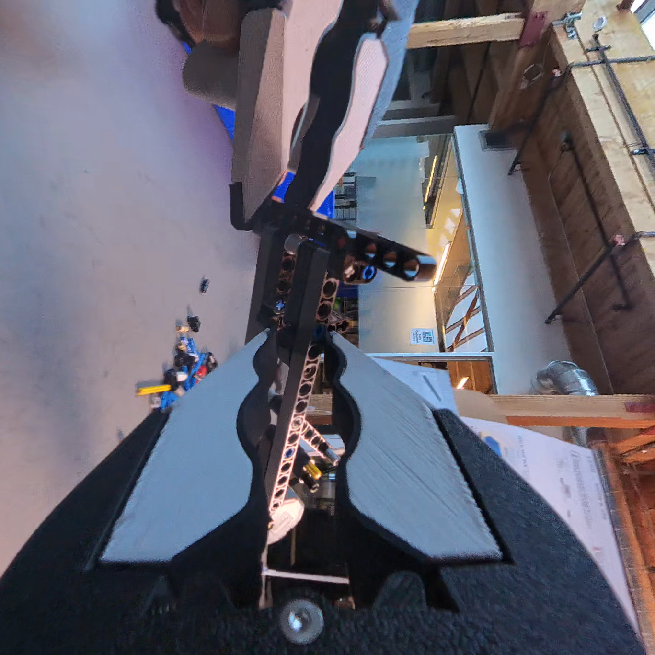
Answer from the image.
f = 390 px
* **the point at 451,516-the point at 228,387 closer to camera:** the point at 451,516
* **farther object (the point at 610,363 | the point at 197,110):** the point at 610,363
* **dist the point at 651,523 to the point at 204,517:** 476.3 centimetres
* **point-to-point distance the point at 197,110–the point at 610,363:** 483.5 centimetres
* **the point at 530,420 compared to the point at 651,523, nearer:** the point at 530,420
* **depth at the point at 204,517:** 6.4 centimetres
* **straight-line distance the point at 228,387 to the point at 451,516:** 6.2 centimetres
